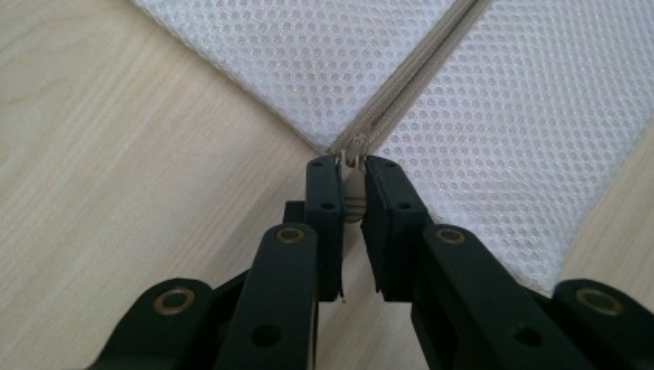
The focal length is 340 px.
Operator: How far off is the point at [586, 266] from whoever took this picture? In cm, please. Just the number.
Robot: 12.2
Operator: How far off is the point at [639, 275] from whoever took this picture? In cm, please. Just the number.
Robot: 12.2
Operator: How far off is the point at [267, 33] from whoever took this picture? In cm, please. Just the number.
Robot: 12.8
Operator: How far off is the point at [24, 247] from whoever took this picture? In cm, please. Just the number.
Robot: 11.3
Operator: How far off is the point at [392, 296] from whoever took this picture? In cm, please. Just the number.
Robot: 8.0
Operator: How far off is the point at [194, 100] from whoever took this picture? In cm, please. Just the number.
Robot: 12.4
